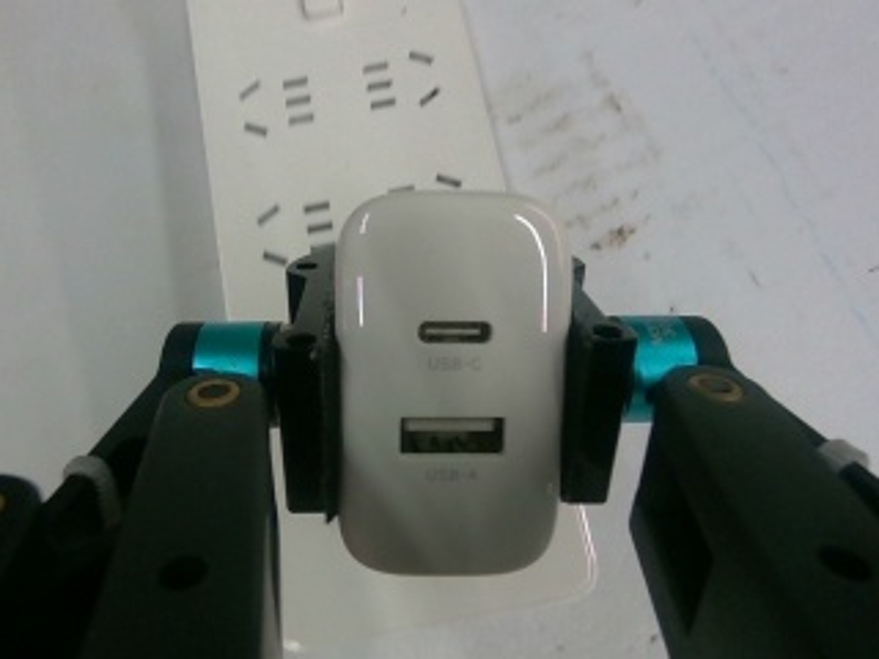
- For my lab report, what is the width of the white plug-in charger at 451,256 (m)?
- 0.034 m
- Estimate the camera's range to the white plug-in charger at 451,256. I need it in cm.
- 9.1 cm
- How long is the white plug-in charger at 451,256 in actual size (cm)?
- 6.0 cm
